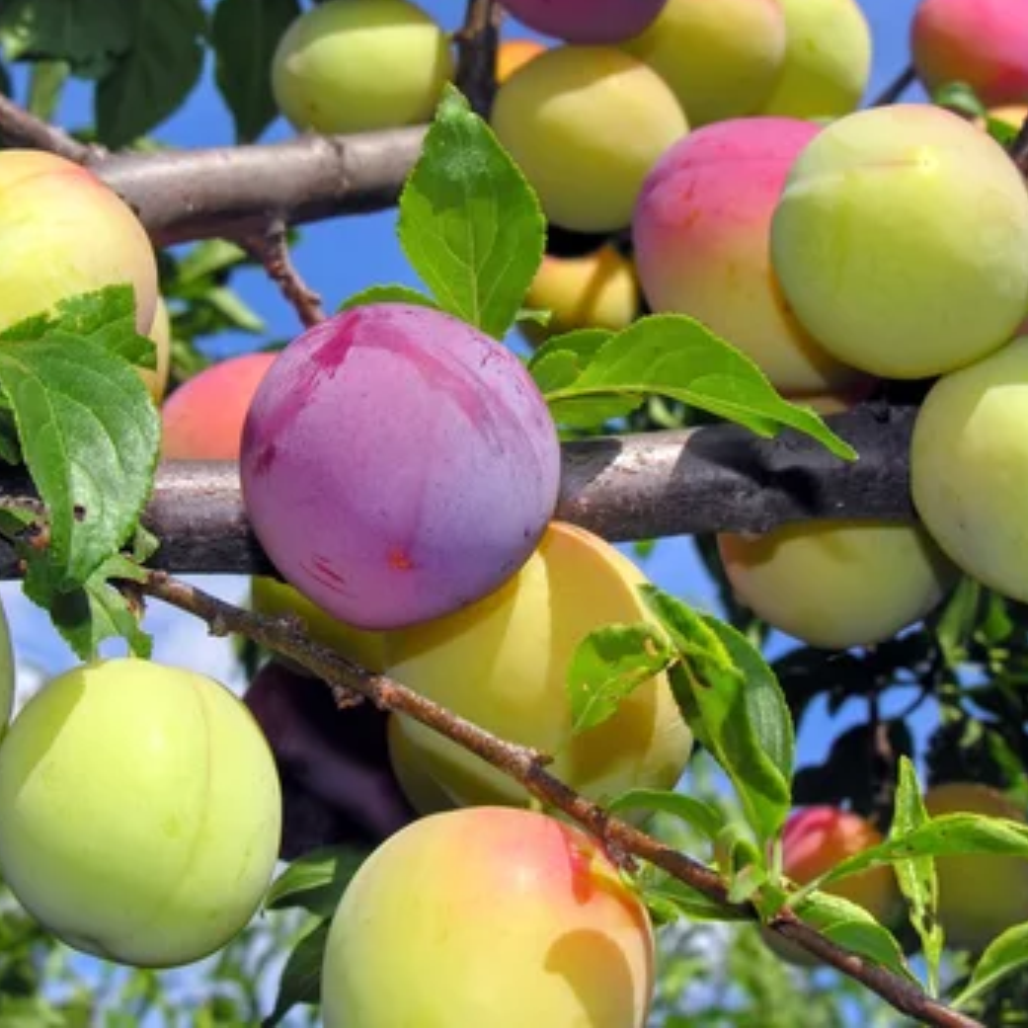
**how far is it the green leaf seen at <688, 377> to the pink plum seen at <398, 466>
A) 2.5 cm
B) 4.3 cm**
B

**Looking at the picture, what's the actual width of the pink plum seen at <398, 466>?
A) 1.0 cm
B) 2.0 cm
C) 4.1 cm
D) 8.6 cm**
C

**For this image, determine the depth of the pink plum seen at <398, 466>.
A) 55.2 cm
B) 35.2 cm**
B

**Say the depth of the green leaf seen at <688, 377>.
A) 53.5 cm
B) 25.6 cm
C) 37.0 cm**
C

